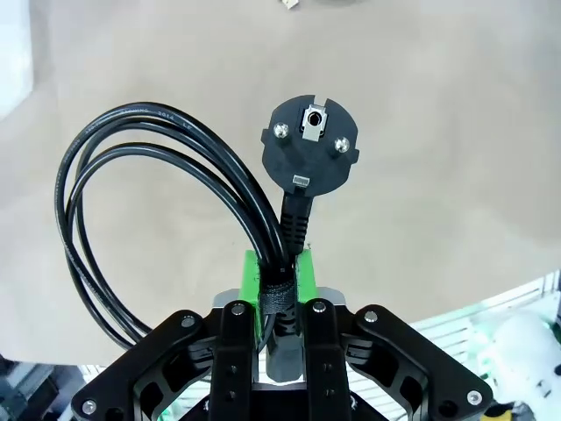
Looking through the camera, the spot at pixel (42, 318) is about 37.0 centimetres away.
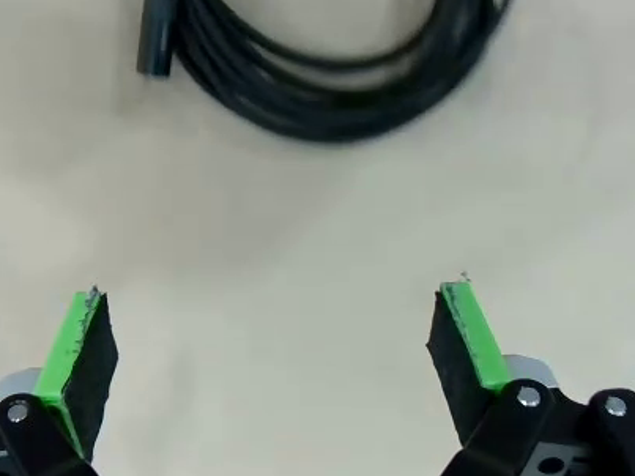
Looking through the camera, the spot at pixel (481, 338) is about 12.2 centimetres away.
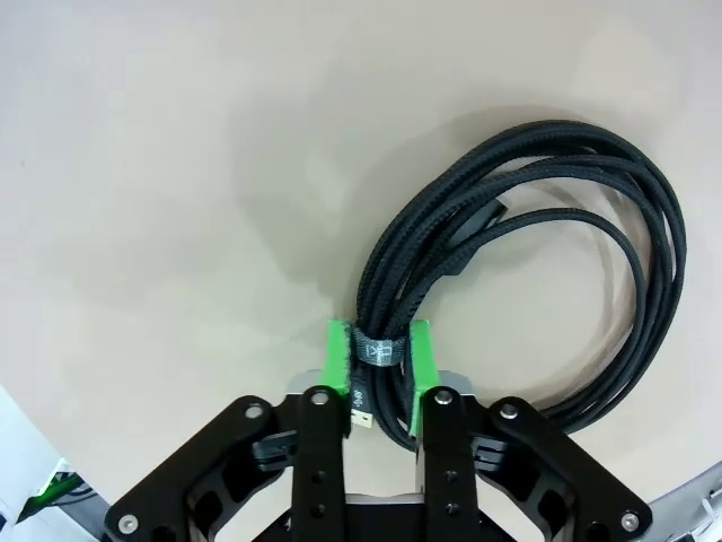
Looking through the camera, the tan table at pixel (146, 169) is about 12.5 centimetres away.
